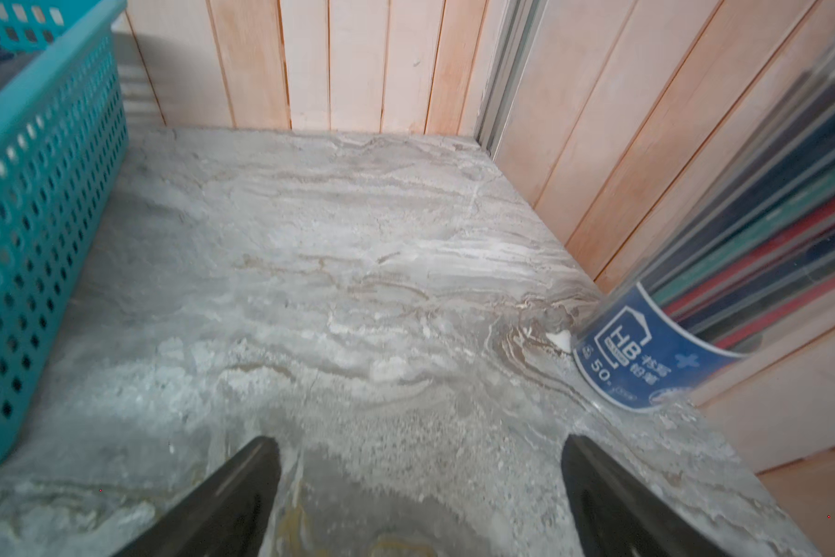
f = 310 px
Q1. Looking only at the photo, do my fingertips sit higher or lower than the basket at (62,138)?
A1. Lower.

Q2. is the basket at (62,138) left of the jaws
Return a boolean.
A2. True

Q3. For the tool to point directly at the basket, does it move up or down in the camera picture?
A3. Up.

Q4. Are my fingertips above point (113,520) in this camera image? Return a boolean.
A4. True.

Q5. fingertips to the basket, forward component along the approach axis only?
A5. 13 centimetres.

